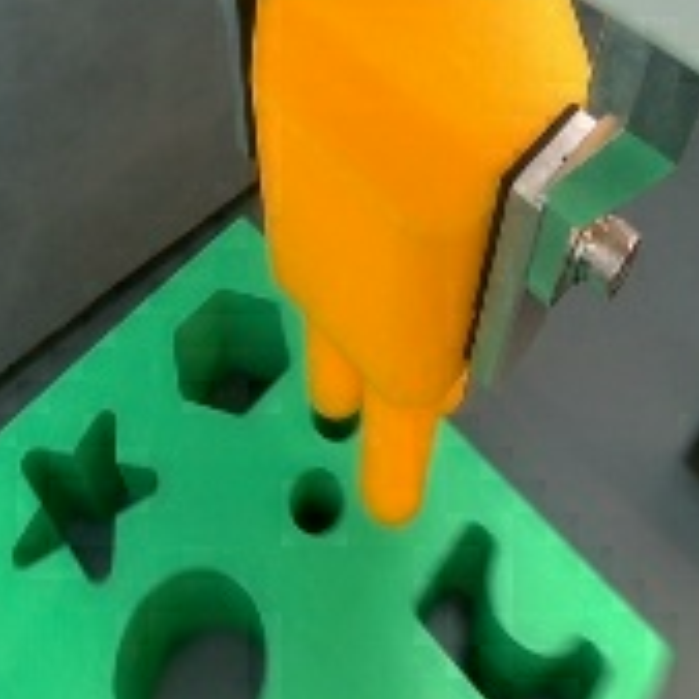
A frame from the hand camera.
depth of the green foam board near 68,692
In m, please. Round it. 0.22 meters.
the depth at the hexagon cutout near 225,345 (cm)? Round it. 32 centimeters.
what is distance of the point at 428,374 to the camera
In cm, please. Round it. 14 centimeters.
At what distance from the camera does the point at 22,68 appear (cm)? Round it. 32 centimeters.
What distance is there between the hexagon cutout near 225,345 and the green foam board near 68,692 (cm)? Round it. 14 centimeters.
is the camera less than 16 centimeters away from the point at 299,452 No.
